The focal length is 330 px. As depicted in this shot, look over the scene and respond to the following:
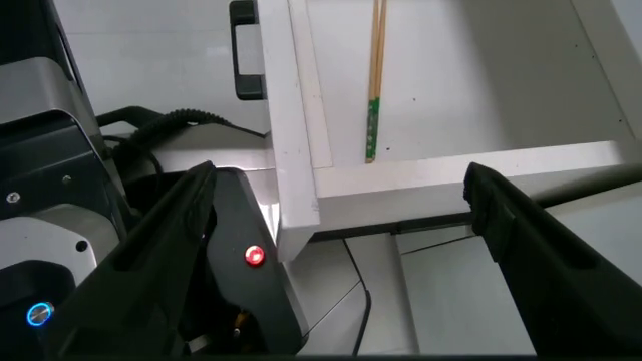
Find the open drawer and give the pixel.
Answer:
(302,120)

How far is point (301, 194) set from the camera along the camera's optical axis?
0.483 ft

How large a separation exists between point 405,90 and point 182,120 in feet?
1.081

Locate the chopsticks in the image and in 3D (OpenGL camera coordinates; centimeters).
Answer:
(376,79), at (6.8, 11.6, -37.4)

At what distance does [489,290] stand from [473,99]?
215 mm

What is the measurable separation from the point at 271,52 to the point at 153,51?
757 millimetres

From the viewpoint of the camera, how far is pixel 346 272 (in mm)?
434

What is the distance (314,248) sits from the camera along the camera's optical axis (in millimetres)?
441

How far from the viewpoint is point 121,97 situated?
29.13 inches

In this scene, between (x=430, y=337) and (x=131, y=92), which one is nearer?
(x=430, y=337)

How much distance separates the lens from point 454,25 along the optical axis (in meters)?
0.411

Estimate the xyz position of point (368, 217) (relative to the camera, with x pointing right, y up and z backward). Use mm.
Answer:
(39, -29, -254)

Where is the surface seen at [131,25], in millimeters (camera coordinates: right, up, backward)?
(-459, 383, -801)

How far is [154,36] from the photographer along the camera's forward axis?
795 mm

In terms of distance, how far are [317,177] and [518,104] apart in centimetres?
32.0

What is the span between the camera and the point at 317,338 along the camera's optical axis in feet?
1.340

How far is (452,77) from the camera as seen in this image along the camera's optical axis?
1.275ft

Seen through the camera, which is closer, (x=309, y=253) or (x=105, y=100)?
(x=309, y=253)

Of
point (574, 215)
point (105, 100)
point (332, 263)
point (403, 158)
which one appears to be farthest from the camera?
point (105, 100)
